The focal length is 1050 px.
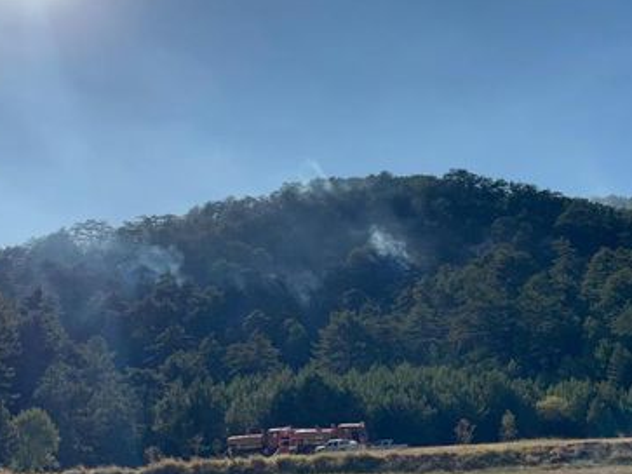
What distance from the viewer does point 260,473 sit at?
46.9 meters

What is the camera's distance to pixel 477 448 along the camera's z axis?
155ft

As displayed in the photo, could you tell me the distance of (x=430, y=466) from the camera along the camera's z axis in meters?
45.3

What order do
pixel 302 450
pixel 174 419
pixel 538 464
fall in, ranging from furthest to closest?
pixel 174 419 > pixel 302 450 > pixel 538 464

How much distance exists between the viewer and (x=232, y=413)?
77774 millimetres

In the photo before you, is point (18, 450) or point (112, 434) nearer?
point (18, 450)

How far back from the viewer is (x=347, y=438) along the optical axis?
213 feet

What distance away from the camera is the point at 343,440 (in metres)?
63.2

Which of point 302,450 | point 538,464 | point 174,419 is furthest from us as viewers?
point 174,419

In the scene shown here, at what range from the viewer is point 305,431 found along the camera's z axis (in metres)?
64.1

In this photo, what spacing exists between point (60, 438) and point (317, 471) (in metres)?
31.0

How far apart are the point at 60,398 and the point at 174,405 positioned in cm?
850

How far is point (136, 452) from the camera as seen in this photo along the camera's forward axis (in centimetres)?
7917

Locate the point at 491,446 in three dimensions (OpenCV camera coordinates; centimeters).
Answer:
(795, 949, 4715)

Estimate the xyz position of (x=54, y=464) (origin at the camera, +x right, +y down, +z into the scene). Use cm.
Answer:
(-1604, 1399, 6533)

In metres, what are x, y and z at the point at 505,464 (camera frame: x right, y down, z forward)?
(8.20, 9.82, 45.00)

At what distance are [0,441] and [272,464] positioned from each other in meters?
21.5

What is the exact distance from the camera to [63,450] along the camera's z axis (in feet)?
248

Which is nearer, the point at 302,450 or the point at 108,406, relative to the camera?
the point at 302,450

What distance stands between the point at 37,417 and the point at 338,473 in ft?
85.9

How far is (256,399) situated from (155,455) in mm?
13242

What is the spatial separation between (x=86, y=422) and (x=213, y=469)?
32456mm

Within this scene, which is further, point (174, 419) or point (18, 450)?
point (174, 419)
